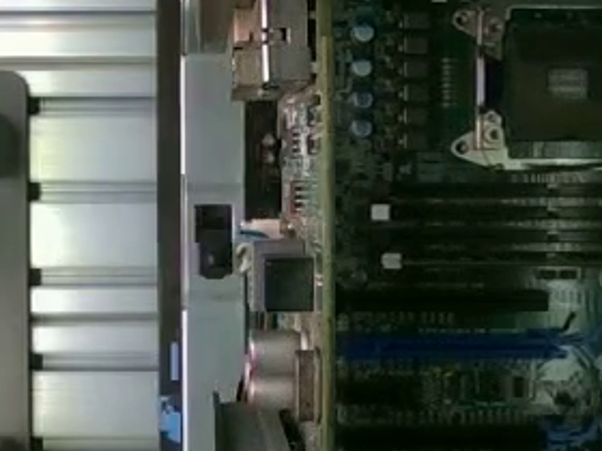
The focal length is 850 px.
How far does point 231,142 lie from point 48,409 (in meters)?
0.218

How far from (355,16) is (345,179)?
0.235ft

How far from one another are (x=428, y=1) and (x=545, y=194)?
0.325 ft

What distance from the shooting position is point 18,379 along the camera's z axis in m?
0.378

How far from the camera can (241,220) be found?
8.89 inches

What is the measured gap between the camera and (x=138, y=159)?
15.22 inches

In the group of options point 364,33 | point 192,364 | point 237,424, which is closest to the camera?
point 237,424

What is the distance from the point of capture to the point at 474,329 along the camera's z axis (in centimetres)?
38.3

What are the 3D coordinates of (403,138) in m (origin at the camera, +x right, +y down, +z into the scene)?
(0.044, -0.038, 0.378)

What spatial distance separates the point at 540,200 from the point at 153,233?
0.173 metres

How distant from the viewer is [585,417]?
389mm

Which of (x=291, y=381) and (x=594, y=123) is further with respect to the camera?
(x=594, y=123)

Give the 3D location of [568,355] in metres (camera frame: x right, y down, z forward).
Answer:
(0.118, 0.058, 0.388)

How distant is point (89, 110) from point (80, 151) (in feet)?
0.063

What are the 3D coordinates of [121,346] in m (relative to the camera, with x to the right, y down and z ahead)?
(-0.084, 0.057, 0.387)

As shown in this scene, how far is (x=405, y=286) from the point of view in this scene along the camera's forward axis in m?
0.379

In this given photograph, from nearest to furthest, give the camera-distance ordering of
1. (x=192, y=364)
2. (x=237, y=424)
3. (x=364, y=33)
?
(x=237, y=424) → (x=192, y=364) → (x=364, y=33)

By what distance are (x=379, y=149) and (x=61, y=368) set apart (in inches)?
6.96

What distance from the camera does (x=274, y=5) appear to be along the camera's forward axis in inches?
5.03

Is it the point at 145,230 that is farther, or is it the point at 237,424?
the point at 145,230

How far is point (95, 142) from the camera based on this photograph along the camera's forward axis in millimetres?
385

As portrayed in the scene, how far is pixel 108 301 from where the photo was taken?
15.20 inches
